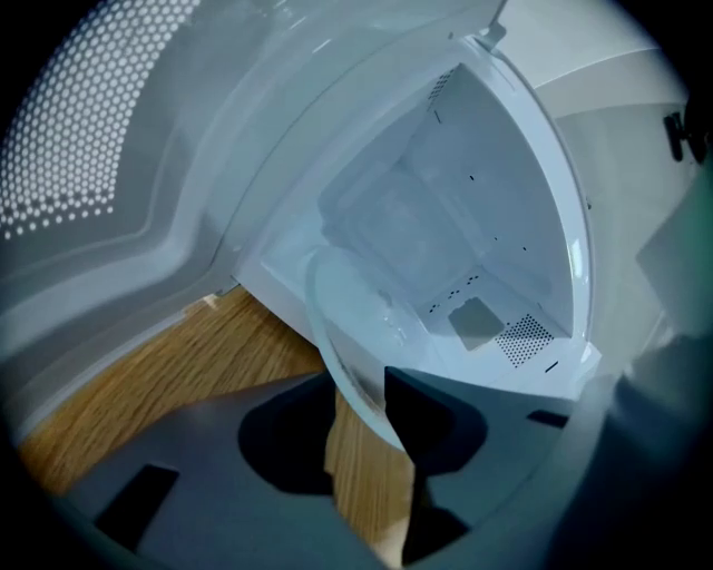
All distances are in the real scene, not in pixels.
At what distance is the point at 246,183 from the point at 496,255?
13.32 inches

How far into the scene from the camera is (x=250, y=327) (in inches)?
4.51

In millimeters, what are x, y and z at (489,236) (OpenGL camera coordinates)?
(213, 80, -225)

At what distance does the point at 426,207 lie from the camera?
287 millimetres

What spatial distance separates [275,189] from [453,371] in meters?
0.294

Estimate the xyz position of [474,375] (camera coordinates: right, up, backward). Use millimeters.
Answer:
(162, -125, -189)

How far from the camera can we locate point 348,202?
280mm

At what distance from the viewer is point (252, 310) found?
125 millimetres

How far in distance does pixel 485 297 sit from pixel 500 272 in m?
0.055

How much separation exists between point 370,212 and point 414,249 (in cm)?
11.8

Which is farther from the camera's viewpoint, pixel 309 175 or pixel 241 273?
pixel 241 273

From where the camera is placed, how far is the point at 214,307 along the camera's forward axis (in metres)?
0.100

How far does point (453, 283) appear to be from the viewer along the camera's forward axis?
350 millimetres

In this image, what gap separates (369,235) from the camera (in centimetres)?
32.7

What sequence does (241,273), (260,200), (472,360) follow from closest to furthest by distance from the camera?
(260,200)
(241,273)
(472,360)

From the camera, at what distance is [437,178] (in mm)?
221

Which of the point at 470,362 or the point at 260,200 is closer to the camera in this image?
the point at 260,200

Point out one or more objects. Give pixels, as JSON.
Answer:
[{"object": "clear glass turntable plate", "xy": [353, 317]}]
